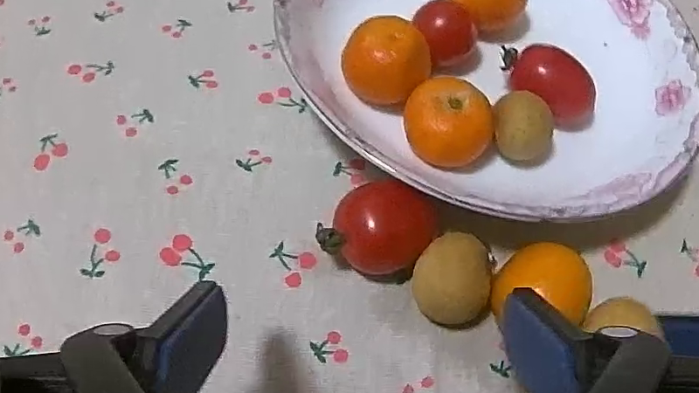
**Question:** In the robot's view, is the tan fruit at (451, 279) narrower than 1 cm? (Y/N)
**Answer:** N.

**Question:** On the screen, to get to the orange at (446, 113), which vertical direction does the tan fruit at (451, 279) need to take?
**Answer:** Up.

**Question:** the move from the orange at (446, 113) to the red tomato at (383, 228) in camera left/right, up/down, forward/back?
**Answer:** 2.3 cm to the left; 3.7 cm down; 2.4 cm back.

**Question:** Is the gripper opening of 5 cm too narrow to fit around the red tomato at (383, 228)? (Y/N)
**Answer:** N.

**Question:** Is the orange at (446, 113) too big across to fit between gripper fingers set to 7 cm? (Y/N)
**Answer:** N.

